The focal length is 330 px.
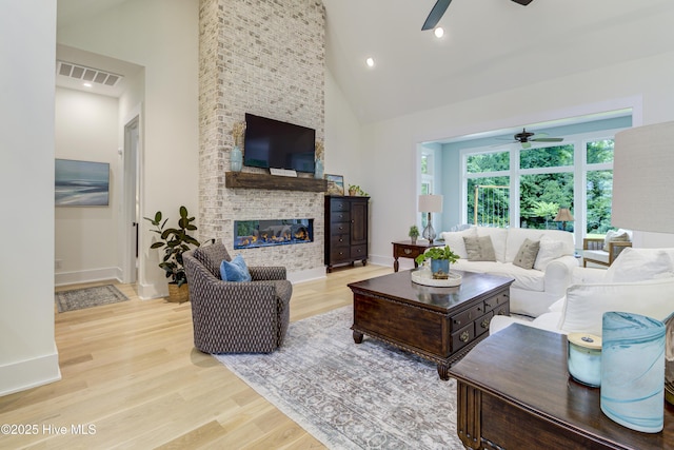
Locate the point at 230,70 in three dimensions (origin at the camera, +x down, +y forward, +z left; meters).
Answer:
(-2.15, 4.52, 1.48)

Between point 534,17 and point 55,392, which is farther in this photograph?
point 534,17

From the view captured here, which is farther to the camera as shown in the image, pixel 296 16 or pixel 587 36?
pixel 296 16

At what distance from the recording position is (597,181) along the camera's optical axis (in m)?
6.97

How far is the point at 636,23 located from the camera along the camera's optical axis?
3729 millimetres

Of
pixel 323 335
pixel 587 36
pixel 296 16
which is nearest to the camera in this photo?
pixel 323 335

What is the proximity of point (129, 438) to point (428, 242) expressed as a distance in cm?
445

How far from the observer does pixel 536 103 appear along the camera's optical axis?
4.80 m

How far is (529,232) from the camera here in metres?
4.22

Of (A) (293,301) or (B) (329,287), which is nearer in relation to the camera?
(A) (293,301)

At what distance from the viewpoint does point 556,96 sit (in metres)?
4.62

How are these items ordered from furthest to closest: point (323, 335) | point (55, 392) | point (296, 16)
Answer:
1. point (296, 16)
2. point (323, 335)
3. point (55, 392)

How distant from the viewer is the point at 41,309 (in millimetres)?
2303

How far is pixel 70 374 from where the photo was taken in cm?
243

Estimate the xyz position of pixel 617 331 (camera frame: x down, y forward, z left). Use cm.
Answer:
(29, 88, -75)

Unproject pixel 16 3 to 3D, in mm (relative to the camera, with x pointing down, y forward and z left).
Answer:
(-1475, 2174, 2138)

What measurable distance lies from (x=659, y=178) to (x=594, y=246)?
257 inches

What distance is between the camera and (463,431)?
1.16 metres

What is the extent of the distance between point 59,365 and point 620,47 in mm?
6679

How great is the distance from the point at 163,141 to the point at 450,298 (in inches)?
165

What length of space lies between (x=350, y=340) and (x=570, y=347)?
215cm

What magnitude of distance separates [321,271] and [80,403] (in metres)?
3.94

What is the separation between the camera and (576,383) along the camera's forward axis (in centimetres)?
106
